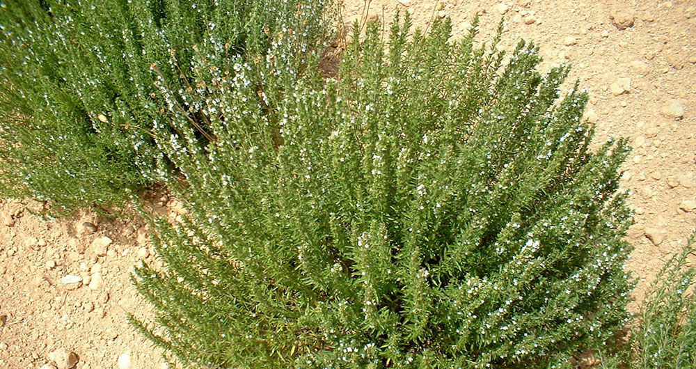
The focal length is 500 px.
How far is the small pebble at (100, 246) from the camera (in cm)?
369.7
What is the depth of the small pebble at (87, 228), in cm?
372.9
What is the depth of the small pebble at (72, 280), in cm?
356.8
